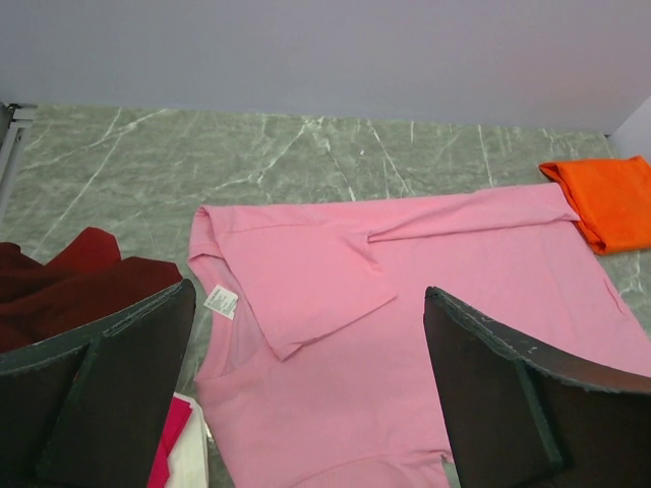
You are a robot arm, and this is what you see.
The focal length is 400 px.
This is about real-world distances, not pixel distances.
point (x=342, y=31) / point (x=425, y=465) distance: 589 mm.
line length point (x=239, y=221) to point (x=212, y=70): 250 mm.
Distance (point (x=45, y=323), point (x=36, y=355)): 301 mm.
